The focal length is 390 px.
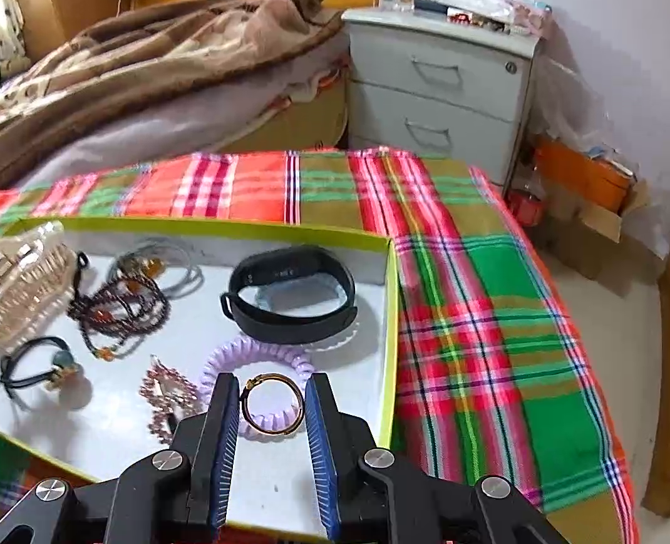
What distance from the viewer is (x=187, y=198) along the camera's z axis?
0.884 ft

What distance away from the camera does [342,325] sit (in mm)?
182

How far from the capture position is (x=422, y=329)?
201mm

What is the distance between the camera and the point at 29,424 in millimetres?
140

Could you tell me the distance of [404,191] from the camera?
0.292 metres

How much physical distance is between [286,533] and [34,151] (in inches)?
22.97

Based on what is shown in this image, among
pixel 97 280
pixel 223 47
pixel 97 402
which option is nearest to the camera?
pixel 97 402

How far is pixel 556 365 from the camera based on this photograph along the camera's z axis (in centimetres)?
18.3

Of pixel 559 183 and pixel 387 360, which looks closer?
pixel 387 360

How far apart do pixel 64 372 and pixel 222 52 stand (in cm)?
90.0

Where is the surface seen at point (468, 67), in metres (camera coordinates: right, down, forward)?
(0.274, -0.393, 0.643)

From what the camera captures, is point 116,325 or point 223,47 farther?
point 223,47

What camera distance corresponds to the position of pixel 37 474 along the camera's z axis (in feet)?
0.408

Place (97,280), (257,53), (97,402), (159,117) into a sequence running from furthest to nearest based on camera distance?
(257,53) > (159,117) > (97,280) > (97,402)

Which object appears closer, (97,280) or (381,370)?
(381,370)

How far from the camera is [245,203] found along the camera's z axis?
267 millimetres

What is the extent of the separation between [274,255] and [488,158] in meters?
0.684

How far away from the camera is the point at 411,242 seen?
245 millimetres

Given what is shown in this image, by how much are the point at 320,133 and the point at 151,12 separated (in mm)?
860

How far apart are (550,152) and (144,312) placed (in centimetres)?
97.3

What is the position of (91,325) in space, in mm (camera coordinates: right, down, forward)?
(-138, 30, 186)

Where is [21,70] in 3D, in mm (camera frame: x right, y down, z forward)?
(-1756, -1247, 1466)

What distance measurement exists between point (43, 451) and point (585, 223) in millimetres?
1090
